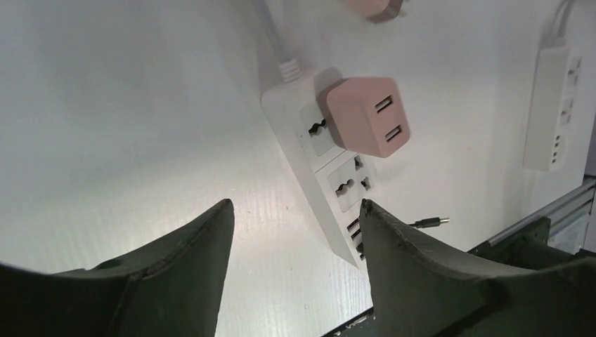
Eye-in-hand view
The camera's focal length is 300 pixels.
Prompt: Which image half, left or right, should the arm drop a lid in so it shares a side with the white power strip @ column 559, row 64?
Options: right | left
Response: right

Prompt: If you rotated the image a full 360 degrees, which side of the white power strip would the plug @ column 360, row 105 be on, right or left?
Options: right | left
Response: left

Prompt: Someone ordered these by distance from the lens, farthest first: the plug, then the white power strip. Is that correct or wrong?
Options: correct | wrong
Response: wrong

